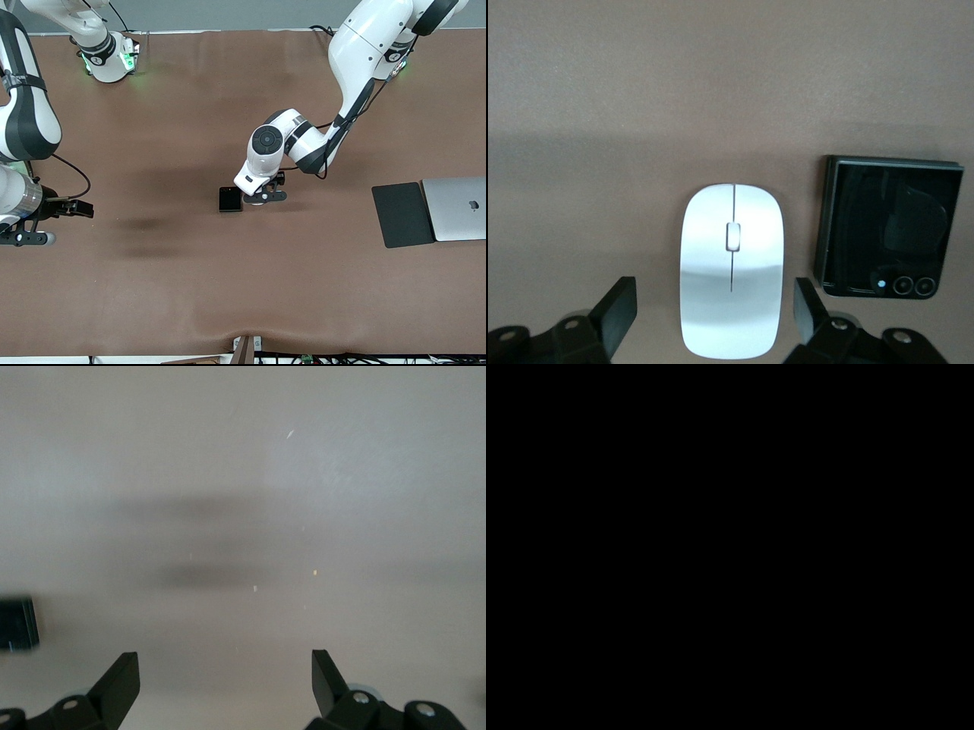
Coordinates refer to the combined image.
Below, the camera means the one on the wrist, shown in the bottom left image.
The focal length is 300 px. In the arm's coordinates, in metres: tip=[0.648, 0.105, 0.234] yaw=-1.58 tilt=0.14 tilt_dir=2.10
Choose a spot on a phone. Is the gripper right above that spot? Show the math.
Phone: pixel (17, 623)
Going straight down, the gripper lands at: (255, 561)
Error right in the image ≈ -0.352 m
Error up in the image ≈ -0.093 m
Image right, in the arm's axes = (cos(yaw), sin(yaw)) = (cos(-1.58), sin(-1.58)) = (-0.009, -1.000)
Image up, in the arm's axes = (-sin(yaw), cos(yaw)) = (1.000, -0.009)
Move = error right × image right + error up × image up = -0.352 × (-0.009, -1.000) + (-0.093) × (1.000, -0.009) = (-0.090, 0.353) m
Target = tip + move = (0.648, 0.105) + (-0.090, 0.353) = (0.558, 0.458) m
Distance to move = √((-0.090)² + 0.353²) = 0.364 m
Lined up (within 0.02 m)? 0.364 ≥ 0.02, so no
